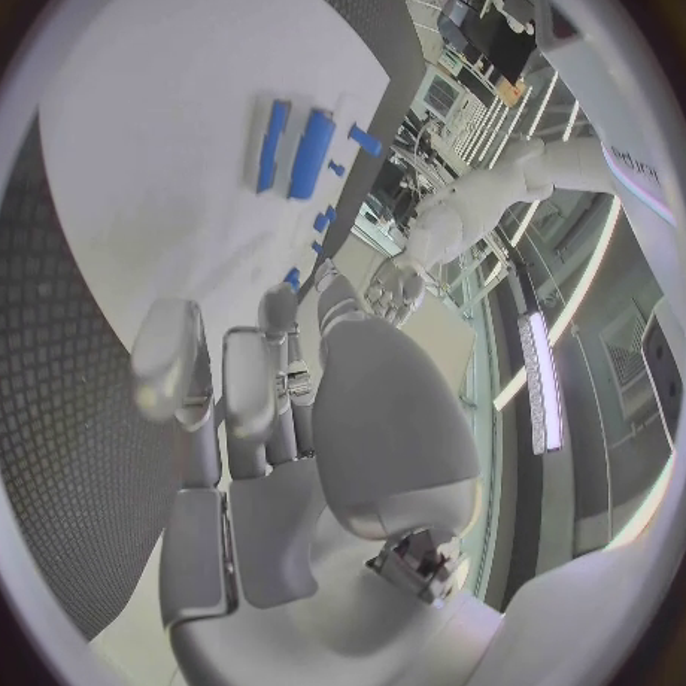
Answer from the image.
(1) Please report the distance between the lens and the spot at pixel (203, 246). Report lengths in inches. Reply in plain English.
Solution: The camera's distance to the spot at pixel (203, 246) comes out to 4.6 in.
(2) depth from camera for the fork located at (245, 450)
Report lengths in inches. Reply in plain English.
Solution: I don't see a fork.
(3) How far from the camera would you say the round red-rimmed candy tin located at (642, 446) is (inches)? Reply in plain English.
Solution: No round red-rimmed candy tin in view, so I can't say.
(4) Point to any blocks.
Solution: (307, 154)
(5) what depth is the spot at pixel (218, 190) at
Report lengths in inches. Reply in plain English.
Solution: From the look of it, the spot at pixel (218, 190) is 3.9 in from the camera.
